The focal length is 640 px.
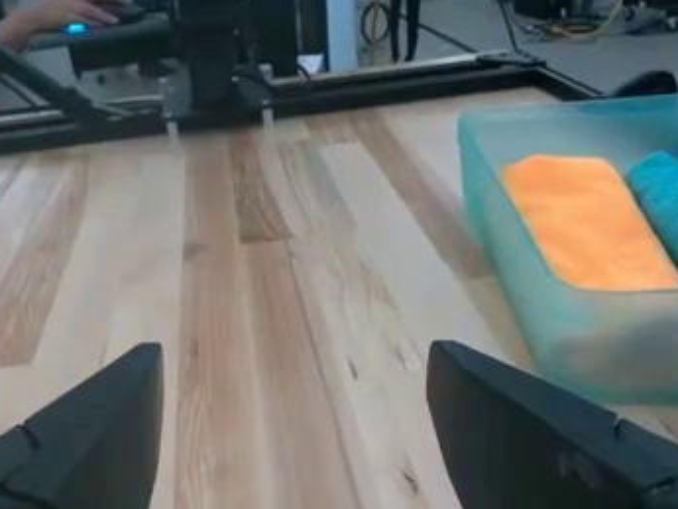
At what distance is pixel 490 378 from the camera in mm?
93

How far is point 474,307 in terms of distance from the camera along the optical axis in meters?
0.391

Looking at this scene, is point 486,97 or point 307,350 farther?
point 486,97

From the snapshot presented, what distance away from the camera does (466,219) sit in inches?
19.22

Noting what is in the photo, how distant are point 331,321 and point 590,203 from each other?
0.558ft

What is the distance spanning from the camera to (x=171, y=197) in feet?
1.786

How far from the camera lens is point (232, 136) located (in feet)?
2.212

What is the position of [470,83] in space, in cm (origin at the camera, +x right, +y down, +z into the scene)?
(14.5, -19.5, 75.8)

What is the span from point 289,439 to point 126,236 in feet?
0.832

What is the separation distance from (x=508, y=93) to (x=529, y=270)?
457 millimetres

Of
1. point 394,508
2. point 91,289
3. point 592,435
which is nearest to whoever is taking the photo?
point 592,435

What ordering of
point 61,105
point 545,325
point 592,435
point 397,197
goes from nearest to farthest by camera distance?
1. point 592,435
2. point 545,325
3. point 397,197
4. point 61,105

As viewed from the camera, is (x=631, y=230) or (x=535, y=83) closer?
(x=631, y=230)

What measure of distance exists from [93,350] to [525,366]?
239 mm

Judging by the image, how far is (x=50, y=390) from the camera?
1.086 feet

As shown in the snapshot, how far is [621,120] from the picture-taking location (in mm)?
517

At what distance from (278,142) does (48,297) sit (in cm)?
31.3

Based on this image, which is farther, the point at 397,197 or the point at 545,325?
the point at 397,197

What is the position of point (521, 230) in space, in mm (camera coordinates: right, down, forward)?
(91, -12, 345)

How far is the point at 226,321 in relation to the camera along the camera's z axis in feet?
1.258

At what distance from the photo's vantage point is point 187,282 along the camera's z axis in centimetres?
42.3

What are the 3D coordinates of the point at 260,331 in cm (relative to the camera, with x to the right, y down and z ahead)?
(-4.7, 4.5, 37.5)

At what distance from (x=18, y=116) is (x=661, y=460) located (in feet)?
2.586
